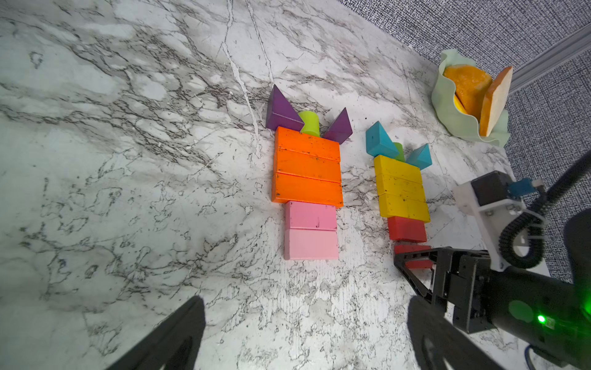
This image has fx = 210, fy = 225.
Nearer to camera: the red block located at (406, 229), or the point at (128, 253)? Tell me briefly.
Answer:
Pretty sure it's the point at (128, 253).
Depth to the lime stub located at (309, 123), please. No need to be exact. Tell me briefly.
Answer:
The depth is 27 cm.
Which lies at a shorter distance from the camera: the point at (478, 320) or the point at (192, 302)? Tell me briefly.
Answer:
Looks like the point at (192, 302).
